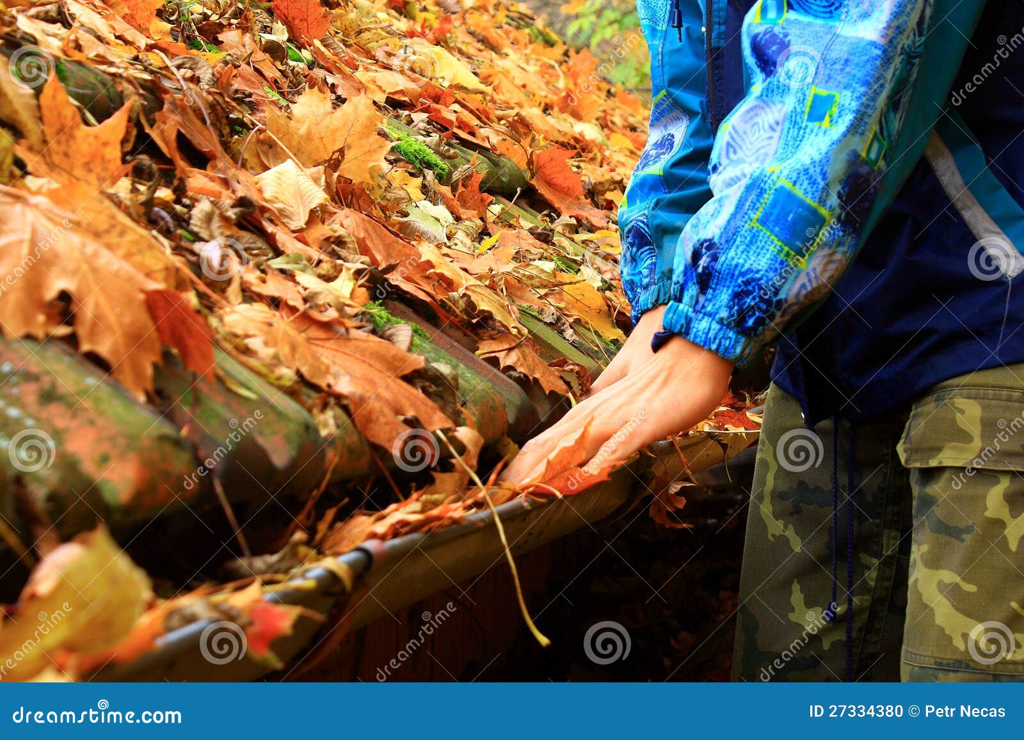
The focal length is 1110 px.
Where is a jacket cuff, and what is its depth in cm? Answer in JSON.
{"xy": [711, 335], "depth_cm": 78.7}
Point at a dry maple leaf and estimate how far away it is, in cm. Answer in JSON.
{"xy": [341, 368], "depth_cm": 75.3}
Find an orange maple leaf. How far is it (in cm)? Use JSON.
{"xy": [333, 133], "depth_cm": 100.9}
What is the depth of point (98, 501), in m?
0.585
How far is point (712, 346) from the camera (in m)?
0.791
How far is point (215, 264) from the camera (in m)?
0.770
